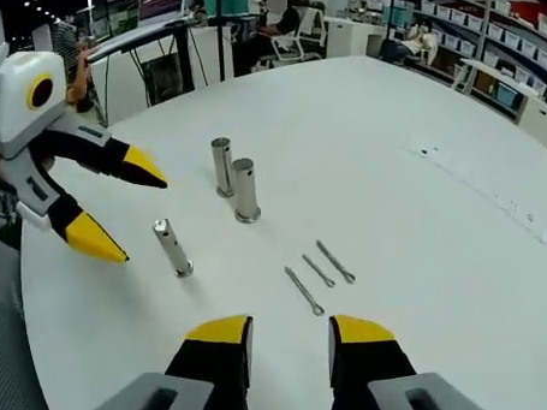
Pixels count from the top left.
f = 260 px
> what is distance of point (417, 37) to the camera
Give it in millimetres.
Approximately 2884 millimetres.
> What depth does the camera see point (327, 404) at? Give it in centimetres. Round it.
Roughly 14 centimetres.
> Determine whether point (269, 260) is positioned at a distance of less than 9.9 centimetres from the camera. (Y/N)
N
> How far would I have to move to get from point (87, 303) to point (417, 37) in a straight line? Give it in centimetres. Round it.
455 centimetres
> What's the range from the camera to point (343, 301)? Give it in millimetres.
Depth: 194 millimetres.
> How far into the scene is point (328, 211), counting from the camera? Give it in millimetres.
Estimated at 266 millimetres.
